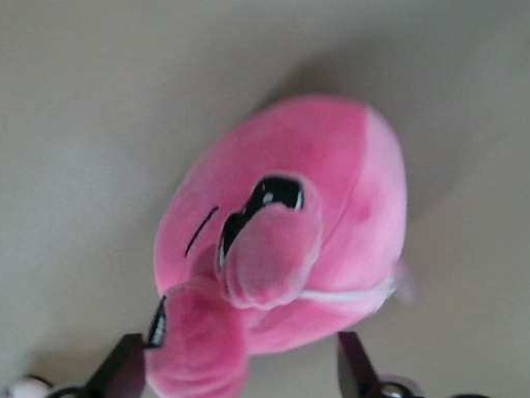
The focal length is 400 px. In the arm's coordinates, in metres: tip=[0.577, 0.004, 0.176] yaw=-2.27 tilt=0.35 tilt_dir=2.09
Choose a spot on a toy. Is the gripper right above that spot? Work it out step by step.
Toy: pixel (286, 250)
Going straight down, the gripper lands at: (249, 308)
Error right in the picture ≈ 0.016 m
Error up in the picture ≈ 0.029 m
Picture right, in the arm's axes = (cos(yaw), sin(yaw)) = (cos(-2.27), sin(-2.27)) = (-0.644, -0.765)
Picture up, in the arm's axes = (-sin(yaw), cos(yaw)) = (0.765, -0.644)
Move = error right × picture right + error up × picture up = 0.016 × (-0.644, -0.765) + 0.029 × (0.765, -0.644) = (0.012, -0.031) m
Target = tip + move = (0.577, 0.004) + (0.012, -0.031) = (0.589, -0.027) m
Distance to move = √(0.012² + (-0.031)²) = 0.033 m
Lined up (within 0.02 m)? 0.033 ≥ 0.02, so no
